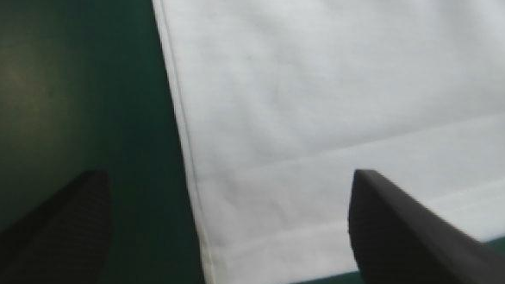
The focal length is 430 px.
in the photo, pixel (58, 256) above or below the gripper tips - below
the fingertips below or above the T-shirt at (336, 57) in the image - below
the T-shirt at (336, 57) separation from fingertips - 3 in
